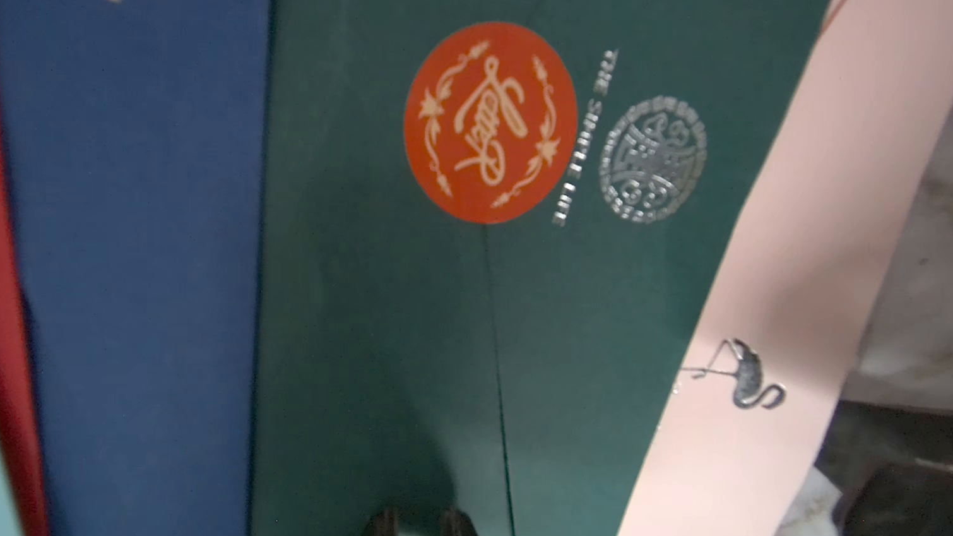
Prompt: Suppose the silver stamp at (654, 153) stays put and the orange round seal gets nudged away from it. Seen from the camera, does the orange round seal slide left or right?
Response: left

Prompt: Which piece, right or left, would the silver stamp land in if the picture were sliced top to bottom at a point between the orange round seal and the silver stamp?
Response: right

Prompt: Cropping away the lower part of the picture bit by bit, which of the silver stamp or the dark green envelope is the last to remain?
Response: the silver stamp

